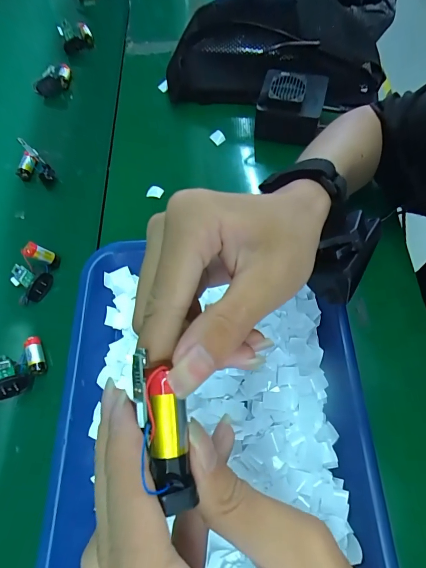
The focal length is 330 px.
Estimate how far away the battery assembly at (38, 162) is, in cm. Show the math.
Edge pixels: (17, 138), (55, 180)
Actual span: about 7.1 cm
Apparent span = sqrt((55 - 17)^2 + (180 - 138)^2) = 57 px
Distance from the camera = focal length * actual span / apparent span = 330 * 7.1 / 57 = 41.1 cm
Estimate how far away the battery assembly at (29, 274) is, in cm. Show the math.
Edge pixels: (47, 249), (22, 303)
Actual span: about 6.4 cm
Apparent span = sqrt((47 - 22)^2 + (303 - 249)^2) = 60 px
Distance from the camera = focal length * actual span / apparent span = 330 * 6.4 / 60 = 35.2 cm
